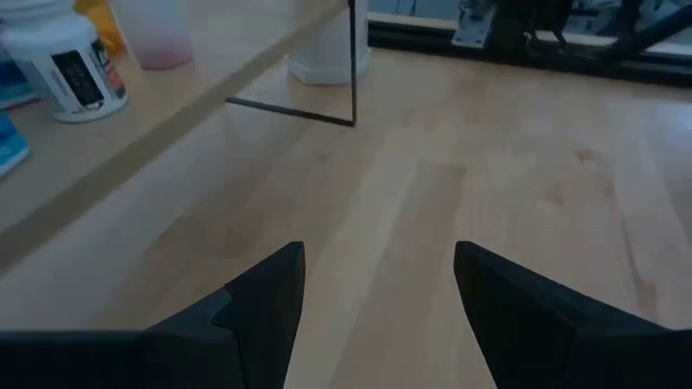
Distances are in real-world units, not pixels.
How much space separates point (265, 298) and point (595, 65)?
61.2 centimetres

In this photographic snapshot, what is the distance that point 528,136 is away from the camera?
0.404 meters

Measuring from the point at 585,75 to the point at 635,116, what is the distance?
0.380 feet

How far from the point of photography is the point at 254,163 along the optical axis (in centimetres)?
37.7

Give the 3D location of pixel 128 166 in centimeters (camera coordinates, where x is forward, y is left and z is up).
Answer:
(15.4, 9.8, 1.4)

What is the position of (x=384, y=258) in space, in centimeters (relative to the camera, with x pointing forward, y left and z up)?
(28.3, -2.9, -4.9)

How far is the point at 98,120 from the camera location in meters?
0.166

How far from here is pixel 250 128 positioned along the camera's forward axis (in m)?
0.427

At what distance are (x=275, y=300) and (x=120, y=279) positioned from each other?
25.7cm

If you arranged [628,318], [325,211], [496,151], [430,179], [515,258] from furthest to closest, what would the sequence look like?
[496,151], [430,179], [325,211], [515,258], [628,318]

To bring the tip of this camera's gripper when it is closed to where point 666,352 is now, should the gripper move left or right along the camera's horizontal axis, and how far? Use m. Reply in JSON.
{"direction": "right", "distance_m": 0.029}

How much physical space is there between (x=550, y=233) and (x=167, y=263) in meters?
0.322

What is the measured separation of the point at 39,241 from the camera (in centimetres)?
12.8

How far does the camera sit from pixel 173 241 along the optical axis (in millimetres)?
300

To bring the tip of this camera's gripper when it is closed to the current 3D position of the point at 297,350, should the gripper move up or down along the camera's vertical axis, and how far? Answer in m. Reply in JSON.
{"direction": "down", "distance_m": 0.081}

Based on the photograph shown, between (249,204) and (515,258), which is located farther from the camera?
(249,204)

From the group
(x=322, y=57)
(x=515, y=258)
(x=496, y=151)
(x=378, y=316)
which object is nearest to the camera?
(x=378, y=316)

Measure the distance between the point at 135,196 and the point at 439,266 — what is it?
0.965 ft

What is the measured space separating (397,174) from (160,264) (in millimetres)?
230

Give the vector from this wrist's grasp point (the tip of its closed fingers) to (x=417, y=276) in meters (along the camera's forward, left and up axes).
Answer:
(0.161, -0.043, -0.041)

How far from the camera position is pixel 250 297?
0.228 feet

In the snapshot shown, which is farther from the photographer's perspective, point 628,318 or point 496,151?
point 496,151

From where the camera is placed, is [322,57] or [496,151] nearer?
[496,151]

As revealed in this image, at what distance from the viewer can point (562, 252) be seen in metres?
0.284

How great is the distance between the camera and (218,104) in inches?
7.79

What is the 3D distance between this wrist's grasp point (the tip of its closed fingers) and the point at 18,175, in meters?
0.145

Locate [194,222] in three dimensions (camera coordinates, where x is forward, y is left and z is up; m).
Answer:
(0.317, 0.140, -0.022)
